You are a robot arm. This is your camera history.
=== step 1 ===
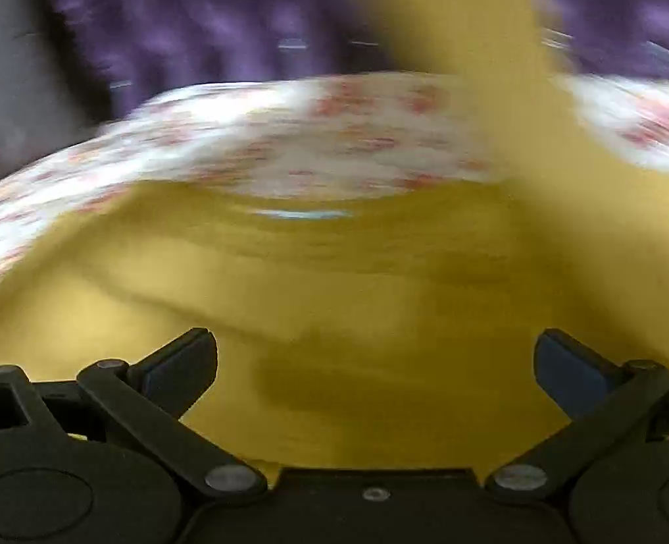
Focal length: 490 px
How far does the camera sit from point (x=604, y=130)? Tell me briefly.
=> Maybe 25.8cm.
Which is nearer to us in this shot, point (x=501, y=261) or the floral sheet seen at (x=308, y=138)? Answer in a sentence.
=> Point (x=501, y=261) is closer to the camera.
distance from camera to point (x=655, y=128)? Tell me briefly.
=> Roughly 24.2cm from the viewpoint.
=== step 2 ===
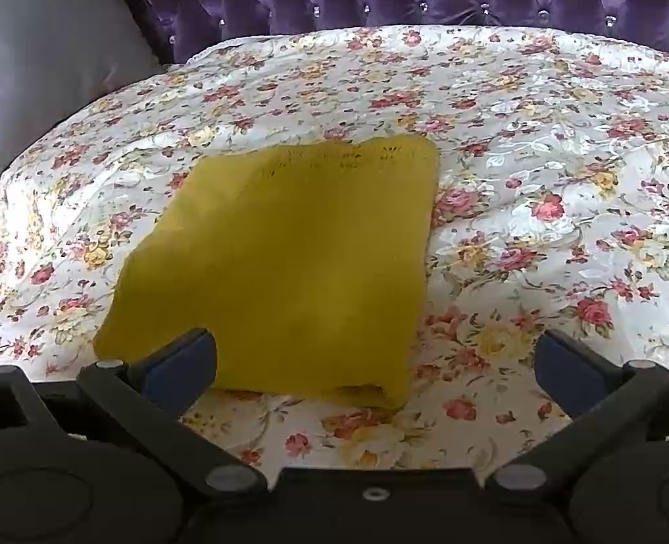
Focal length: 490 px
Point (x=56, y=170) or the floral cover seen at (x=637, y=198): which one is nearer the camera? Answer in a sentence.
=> The floral cover seen at (x=637, y=198) is closest.
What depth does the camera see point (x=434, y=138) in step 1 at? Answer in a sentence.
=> Its depth is about 31.2cm.
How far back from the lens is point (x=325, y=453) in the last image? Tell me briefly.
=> Maybe 21.6cm.
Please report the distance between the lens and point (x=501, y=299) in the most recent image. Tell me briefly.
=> Approximately 25.8cm.
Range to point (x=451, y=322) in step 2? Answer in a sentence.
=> I'd say 25.6cm.
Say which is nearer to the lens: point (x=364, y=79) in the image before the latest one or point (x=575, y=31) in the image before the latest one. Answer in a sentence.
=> Point (x=575, y=31) in the image before the latest one sits closer.
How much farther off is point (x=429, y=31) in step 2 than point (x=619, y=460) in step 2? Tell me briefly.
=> Estimated 53.8cm.
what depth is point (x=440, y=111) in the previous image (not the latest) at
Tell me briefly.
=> 32.5cm, roughly.
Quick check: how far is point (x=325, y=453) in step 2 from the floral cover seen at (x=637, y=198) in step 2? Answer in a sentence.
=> The distance is about 28.4cm.
